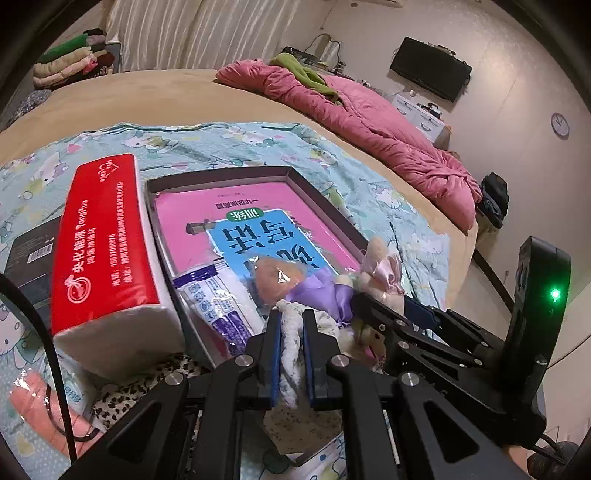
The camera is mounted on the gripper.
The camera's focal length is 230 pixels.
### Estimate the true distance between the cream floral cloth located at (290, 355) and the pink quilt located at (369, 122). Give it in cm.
roughly 86.8 cm

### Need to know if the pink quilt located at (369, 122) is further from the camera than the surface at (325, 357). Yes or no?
yes

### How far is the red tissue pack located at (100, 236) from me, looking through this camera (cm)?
roughly 10.0 cm

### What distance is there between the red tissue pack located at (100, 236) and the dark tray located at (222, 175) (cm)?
roughly 20.8 cm

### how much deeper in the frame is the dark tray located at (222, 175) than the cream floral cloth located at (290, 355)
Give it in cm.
roughly 18.4 cm

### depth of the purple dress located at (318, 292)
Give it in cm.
roughly 16.4 cm

